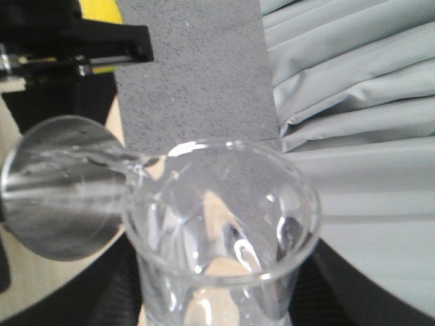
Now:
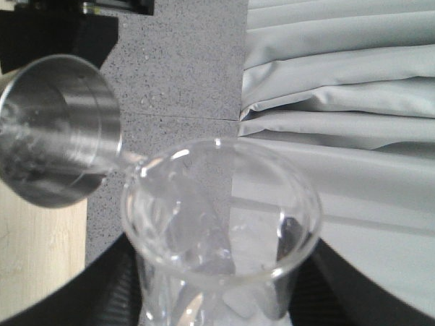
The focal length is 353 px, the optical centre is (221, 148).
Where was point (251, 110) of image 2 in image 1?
[289, 125]
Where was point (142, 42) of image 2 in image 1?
[166, 86]
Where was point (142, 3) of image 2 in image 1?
[141, 53]
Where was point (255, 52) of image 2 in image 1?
[280, 67]
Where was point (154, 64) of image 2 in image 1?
[182, 104]
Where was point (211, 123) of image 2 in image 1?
[251, 147]
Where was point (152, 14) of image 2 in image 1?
[151, 59]
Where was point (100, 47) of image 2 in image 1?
[100, 102]
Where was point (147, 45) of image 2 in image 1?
[171, 89]
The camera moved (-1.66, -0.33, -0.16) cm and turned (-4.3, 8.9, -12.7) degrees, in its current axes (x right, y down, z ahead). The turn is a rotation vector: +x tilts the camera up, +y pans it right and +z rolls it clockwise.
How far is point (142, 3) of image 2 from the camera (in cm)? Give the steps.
Same point in image 1: (141, 53)
Lens distortion: small
Corrected for the turn = (141, 53) rotated by (4.3, -8.9, 12.7) degrees = (106, -4)
Parallax in x = 106 - 142 = -36 px
Pixels from centre = 106 - 221 = -115 px
Depth = (focal length * move right - pixels from centre * move ahead) / parallax = (353 * (-1.66) - (-115) * (-0.16)) / (-36) = (-585.98 - 18.4) / (-36) = -604.38 / (-36) = 16.8 cm
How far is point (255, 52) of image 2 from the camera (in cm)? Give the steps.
Same point in image 1: (280, 67)
Lens distortion: small
Corrected for the turn = (280, 67) rotated by (4.3, -8.9, 12.7) degrees = (245, 50)
Parallax in x = 245 - 255 = -10 px
Pixels from centre = 245 - 221 = 24 px
Depth = (focal length * move right - pixels from centre * move ahead) / parallax = (353 * (-1.66) - 24 * (-0.16)) / (-10) = (-585.98 - (-3.84)) / (-10) = -582.14 / (-10) = 58.2 cm
